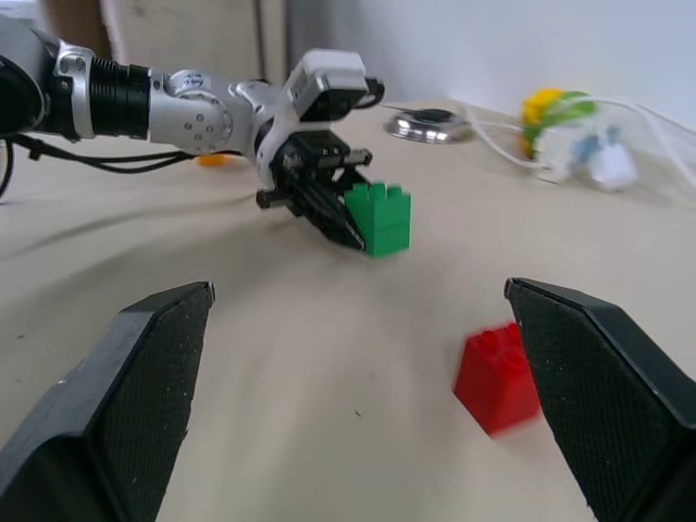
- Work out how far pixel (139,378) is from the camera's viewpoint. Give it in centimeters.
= 6.5
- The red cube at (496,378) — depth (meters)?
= 0.194
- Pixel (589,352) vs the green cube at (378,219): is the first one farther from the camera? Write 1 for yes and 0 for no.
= 0
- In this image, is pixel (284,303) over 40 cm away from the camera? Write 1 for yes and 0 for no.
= 0
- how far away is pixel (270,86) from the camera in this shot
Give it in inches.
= 15.1
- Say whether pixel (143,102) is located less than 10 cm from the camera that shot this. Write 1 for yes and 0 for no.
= 0
